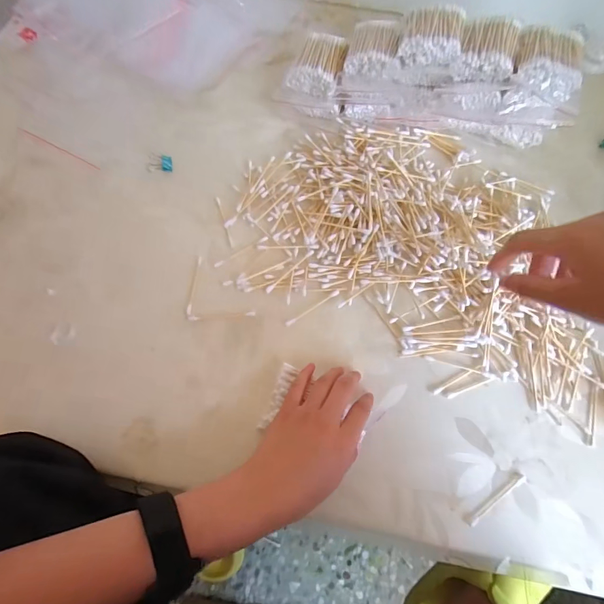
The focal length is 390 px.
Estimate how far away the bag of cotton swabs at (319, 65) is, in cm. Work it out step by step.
Opposite edges: (326, 33), (306, 94)
True size: about 8.1 cm
Size in pixels = sqrt((326 - 306)^2 + (94 - 33)^2) = 64 px
Distance from the camera = focal length * true size / size in pixels = 390 * 8.1 / 64 = 49.4 cm
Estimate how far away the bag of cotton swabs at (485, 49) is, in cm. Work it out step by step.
Opposite edges: (489, 17), (489, 80)
True size: about 6.8 cm
Size in pixels = 80 - 17 = 63 px
Distance from the camera = focal length * true size / size in pixels = 390 * 6.8 / 63 = 42.1 cm
